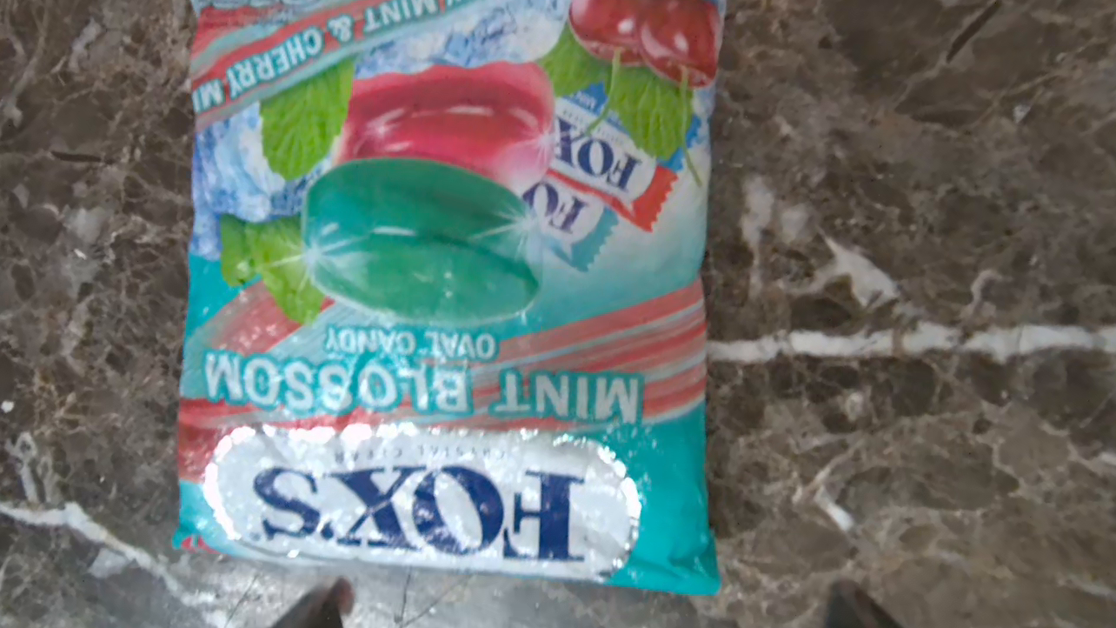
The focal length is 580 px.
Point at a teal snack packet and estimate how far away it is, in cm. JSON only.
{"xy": [452, 74], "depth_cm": 11.8}
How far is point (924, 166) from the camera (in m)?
0.14
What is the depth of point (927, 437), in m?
0.14
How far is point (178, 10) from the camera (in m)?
0.17
